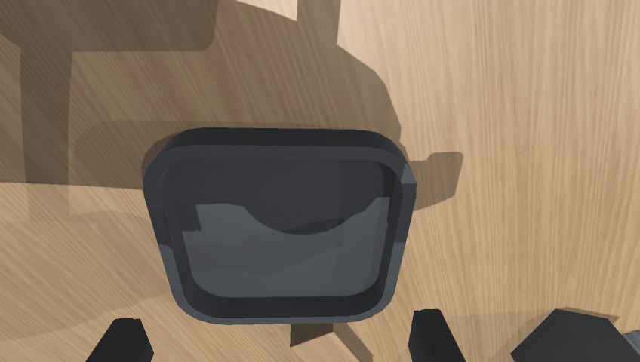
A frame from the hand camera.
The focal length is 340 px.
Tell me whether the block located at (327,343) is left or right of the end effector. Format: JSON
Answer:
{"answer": "right"}
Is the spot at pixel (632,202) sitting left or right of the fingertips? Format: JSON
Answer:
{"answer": "right"}
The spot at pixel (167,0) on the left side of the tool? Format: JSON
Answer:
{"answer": true}
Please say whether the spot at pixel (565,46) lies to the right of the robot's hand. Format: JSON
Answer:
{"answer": true}
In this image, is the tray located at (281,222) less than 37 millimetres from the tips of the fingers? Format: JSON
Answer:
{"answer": false}
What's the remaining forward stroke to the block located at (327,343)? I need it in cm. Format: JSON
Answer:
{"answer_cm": 5.3}
